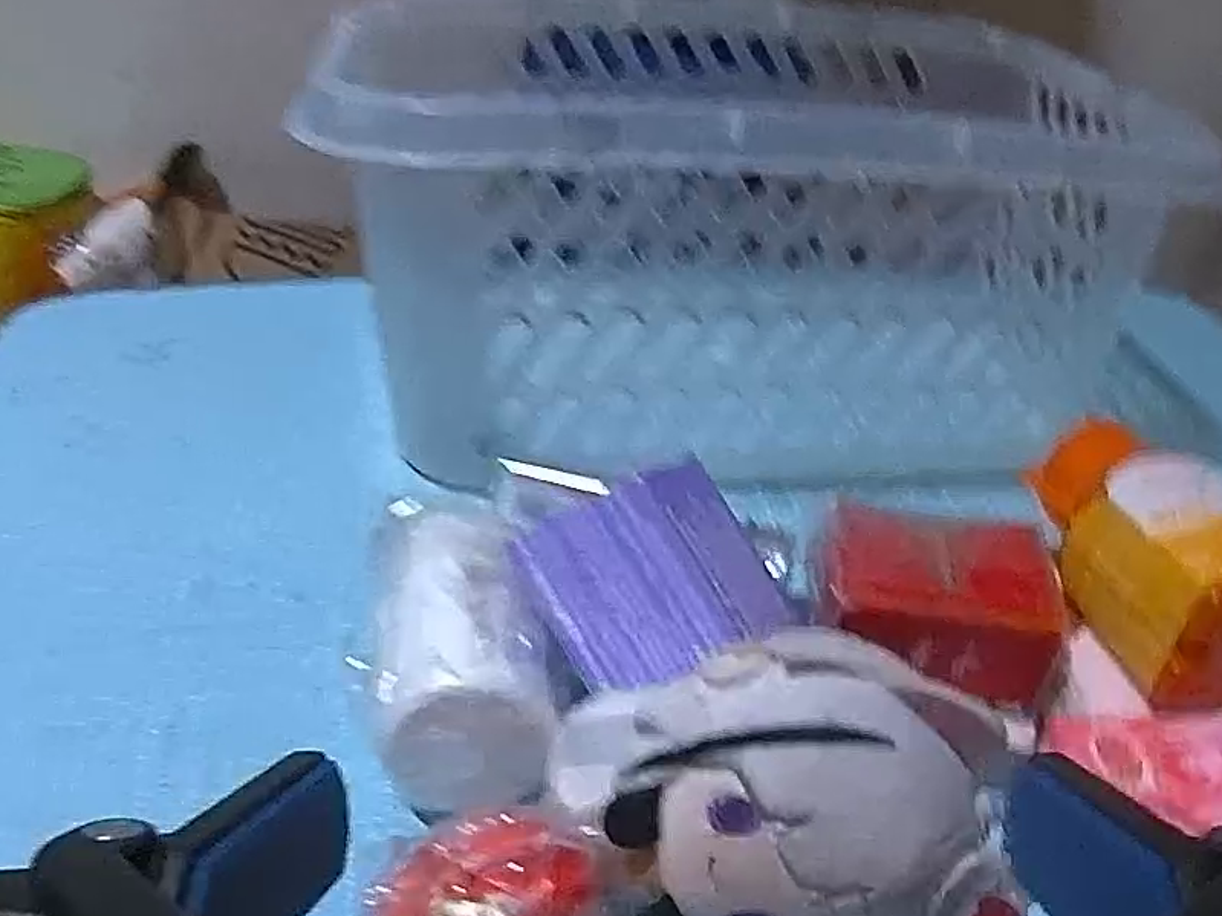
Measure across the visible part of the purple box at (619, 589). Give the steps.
True size ≈ 4.9 cm
Edge pixels: (542, 626), (745, 532)
Size in the image = √((745 − 542)² + (626 − 532)²) = 224 px
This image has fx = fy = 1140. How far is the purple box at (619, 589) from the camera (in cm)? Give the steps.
Depth = focal length × true size ÷ size in the image = 1140 × 4.9 ÷ 224 = 24.9 cm
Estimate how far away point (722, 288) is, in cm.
31.3
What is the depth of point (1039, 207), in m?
0.306
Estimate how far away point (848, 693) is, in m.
0.188
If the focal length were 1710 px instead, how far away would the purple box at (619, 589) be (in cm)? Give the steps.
Depth = focal length × true size ÷ size in the image = 1710 × 4.9 ÷ 224 = 37.4 cm
